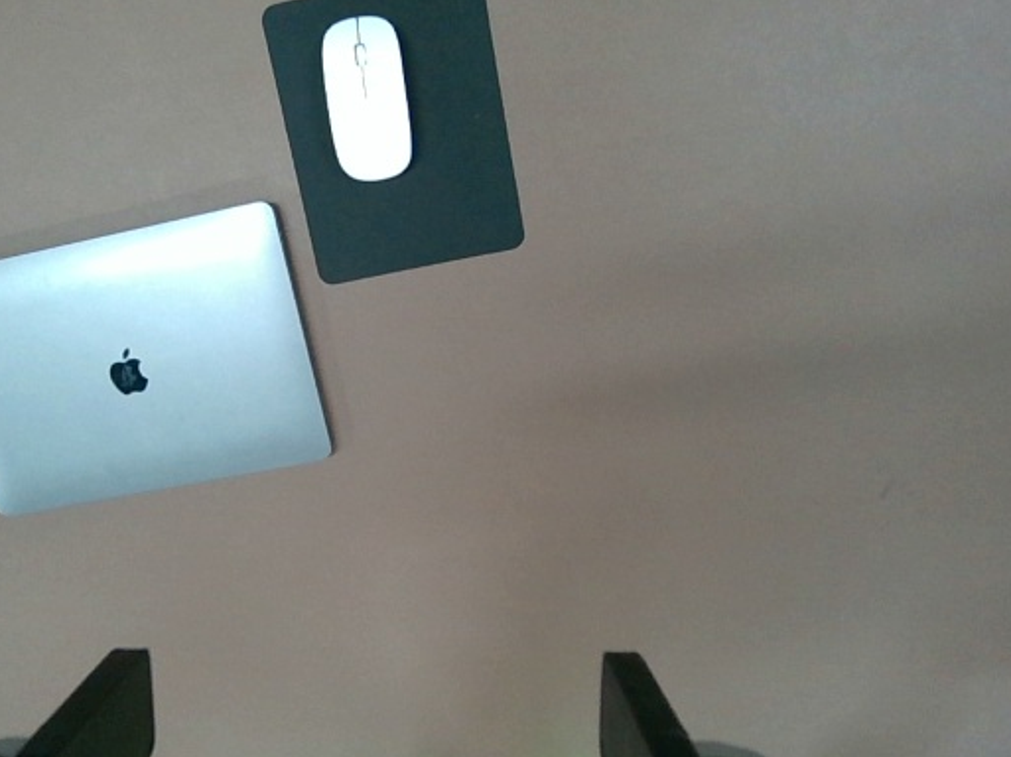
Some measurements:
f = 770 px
[request] What does the mouse at 363,68 measure lengthwise in cm? Round it. Leave out the unit.
[reply] 12
[request] Let me know whether the mouse at 363,68 exceeds 2.8 cm in width. True or false?
[reply] true
[request] Need depth of the laptop at 127,363 from the camera. [cm] Round it. Leave out the unit.
[reply] 63
[request] How far is the mouse at 363,68 from me, looking through this camera in cm? Round it. Leave out the unit.
[reply] 55
